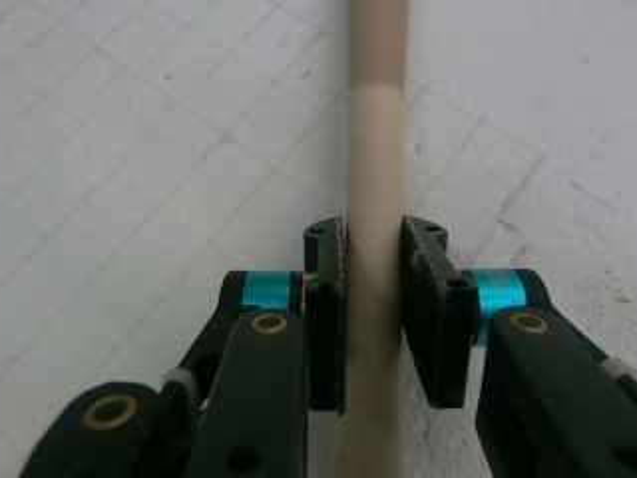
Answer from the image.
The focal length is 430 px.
<question>So how far away from us is pixel <148, 158> in this picture? [mm]</question>
<answer>129</answer>
<question>What's the depth of pixel <407, 323> in this frame? [mm]</question>
<answer>88</answer>
<question>how far apart pixel <524, 335> and pixel <407, 323>
[mm]</question>
<answer>27</answer>
